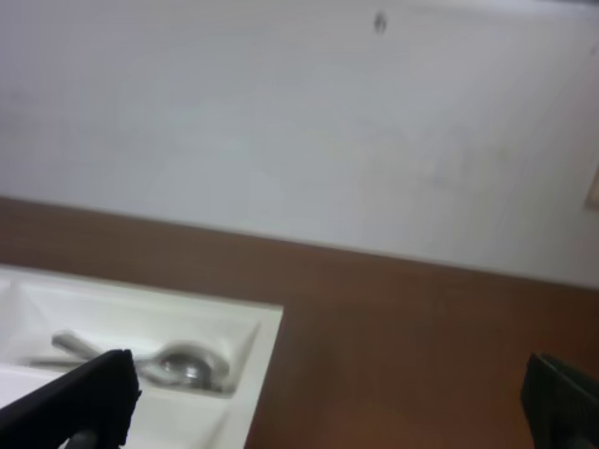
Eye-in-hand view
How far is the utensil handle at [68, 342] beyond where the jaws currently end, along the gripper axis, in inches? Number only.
9.2
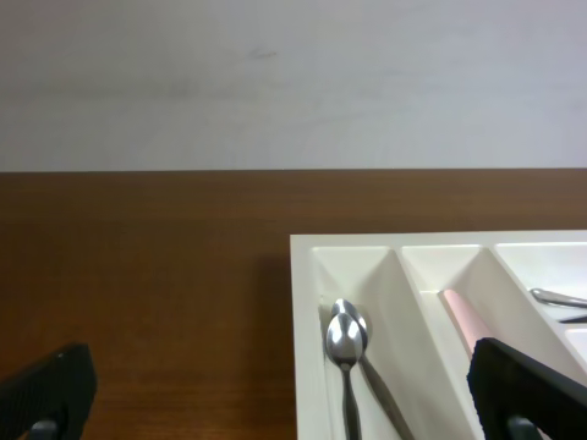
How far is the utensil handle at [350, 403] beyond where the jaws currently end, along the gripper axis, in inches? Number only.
4.5
